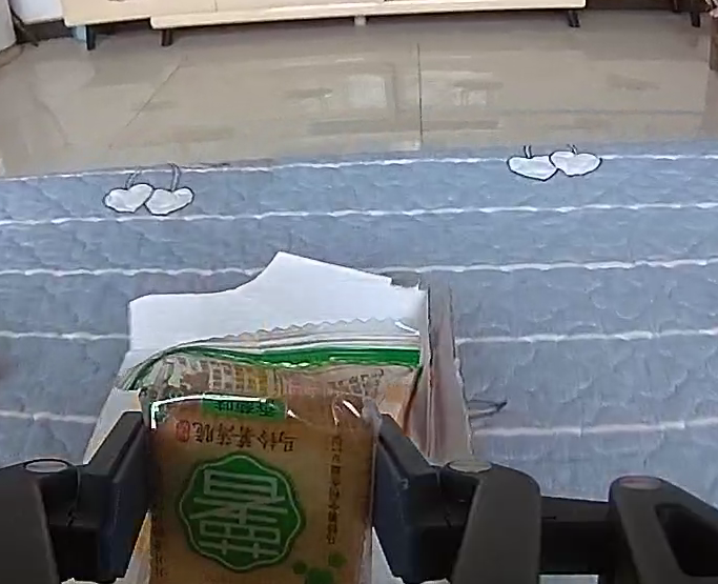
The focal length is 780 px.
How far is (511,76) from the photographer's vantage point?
6.959 feet

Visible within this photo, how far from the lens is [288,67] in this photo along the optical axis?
226.8 cm

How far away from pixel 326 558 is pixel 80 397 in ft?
0.915

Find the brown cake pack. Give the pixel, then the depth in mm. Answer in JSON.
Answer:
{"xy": [259, 511], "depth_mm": 114}

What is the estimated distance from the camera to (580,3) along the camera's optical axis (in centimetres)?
239.8

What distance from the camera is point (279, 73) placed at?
2.252 m

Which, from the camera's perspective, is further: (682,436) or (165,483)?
(682,436)

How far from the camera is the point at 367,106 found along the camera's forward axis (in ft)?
6.508

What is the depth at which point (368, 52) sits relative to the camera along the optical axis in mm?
2354

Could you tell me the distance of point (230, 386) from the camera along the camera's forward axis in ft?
0.389

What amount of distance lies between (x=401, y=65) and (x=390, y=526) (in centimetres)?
225.0

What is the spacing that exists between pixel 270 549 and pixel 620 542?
56 millimetres

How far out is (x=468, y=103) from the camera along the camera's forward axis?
1.968 meters

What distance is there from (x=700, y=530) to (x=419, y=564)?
3.5 centimetres

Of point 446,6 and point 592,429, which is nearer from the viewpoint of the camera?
point 592,429

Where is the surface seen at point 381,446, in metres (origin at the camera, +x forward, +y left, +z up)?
(0.111, -0.003, -0.022)

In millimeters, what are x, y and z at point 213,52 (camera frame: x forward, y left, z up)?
(2448, 467, 784)

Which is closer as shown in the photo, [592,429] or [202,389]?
[202,389]

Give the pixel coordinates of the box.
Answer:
(282, 301)
